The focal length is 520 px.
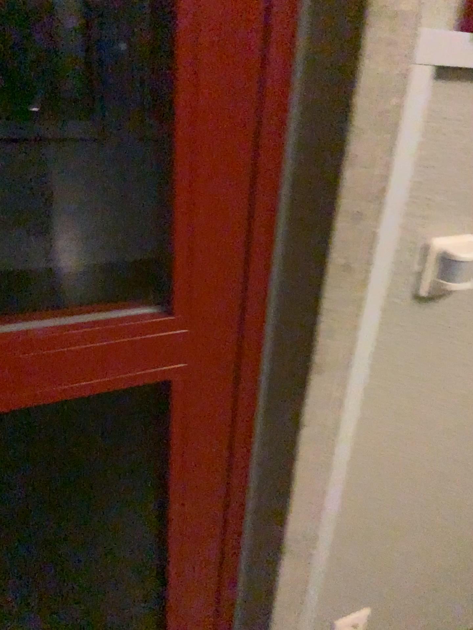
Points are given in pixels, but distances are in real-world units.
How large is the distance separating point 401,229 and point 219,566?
0.64m

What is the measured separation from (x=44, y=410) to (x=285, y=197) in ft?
6.03

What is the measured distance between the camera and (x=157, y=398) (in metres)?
2.17

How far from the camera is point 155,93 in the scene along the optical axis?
306 centimetres

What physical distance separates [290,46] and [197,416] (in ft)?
1.54

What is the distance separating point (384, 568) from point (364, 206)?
2.63 ft

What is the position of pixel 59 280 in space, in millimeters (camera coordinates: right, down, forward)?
(-1116, -175, 3314)

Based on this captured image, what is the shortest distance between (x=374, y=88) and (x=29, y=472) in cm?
177

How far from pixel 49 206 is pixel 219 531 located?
2.71 meters

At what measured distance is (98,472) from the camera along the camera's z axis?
1.87 m

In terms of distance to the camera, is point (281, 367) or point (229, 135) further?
point (281, 367)

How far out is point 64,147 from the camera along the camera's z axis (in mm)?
3016

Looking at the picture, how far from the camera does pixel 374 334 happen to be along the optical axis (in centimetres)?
72

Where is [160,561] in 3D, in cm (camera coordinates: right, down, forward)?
(-23, 76, 158)

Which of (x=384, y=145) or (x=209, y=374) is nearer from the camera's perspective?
(x=384, y=145)

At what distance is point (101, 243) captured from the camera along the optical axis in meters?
3.36

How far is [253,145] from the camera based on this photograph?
1.90 feet

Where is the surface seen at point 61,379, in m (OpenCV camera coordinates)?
(-0.20, 0.08, 0.61)

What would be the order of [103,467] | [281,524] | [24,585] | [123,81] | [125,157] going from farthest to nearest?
[125,157]
[123,81]
[103,467]
[24,585]
[281,524]

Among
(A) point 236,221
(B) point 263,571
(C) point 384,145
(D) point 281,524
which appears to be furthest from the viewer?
(B) point 263,571

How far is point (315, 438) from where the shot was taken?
0.73 metres

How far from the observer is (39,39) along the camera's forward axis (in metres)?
2.72

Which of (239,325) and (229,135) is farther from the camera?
(239,325)
